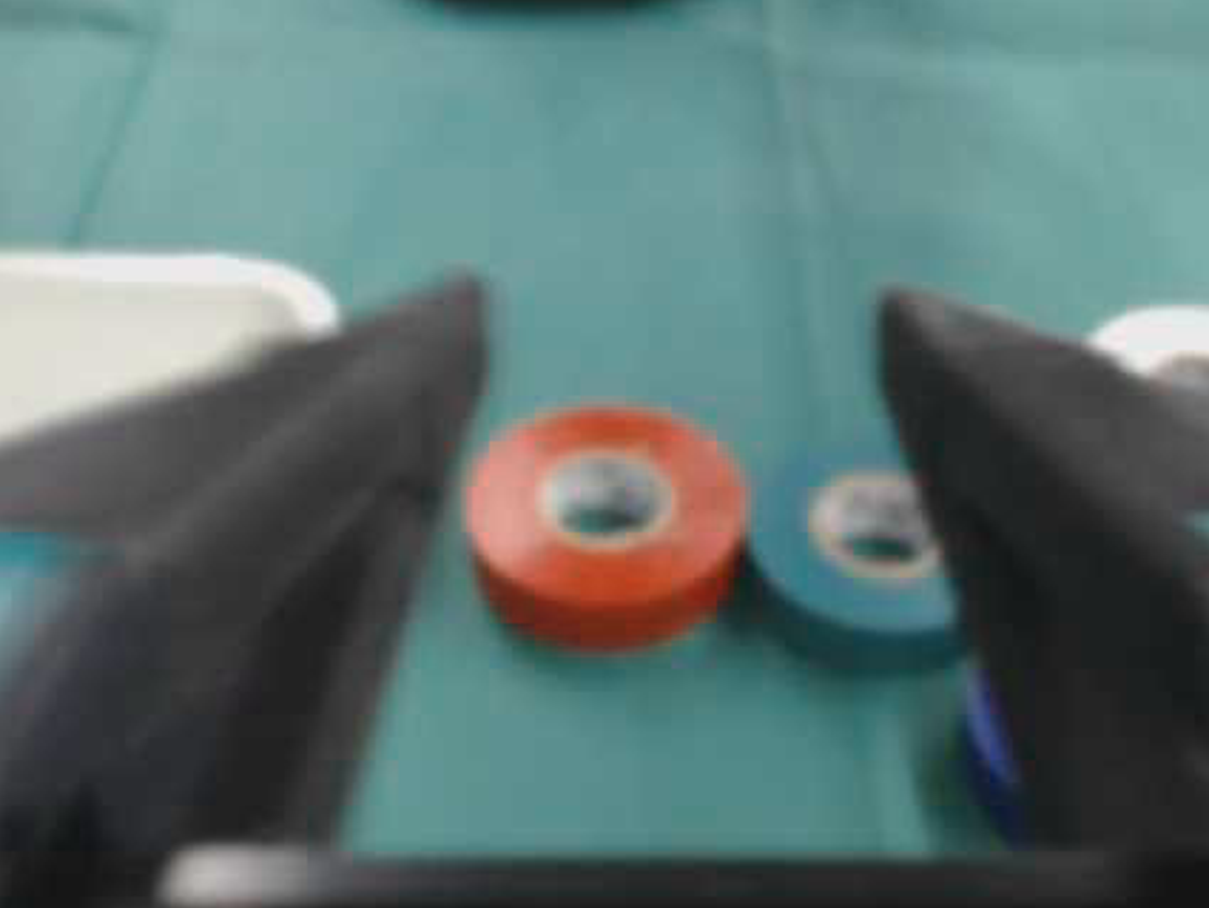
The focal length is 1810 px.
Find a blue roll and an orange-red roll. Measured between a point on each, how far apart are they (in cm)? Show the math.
Blue roll: at (837, 542), depth: about 48.3 cm
Orange-red roll: at (604, 508), depth: about 49.3 cm
Gap across the image: about 6.3 cm
Depth gap = 49.3 - 48.3 = 1.0 cm
Distance = sqrt(gap across the image^2 + depth gap^2) = sqrt(6.3^2 + 1.0^2) = 6.4 cm
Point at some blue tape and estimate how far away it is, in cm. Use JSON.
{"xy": [846, 616], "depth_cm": 44.5}
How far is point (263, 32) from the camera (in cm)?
71.9
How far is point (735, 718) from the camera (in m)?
0.438
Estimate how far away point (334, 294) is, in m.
0.578
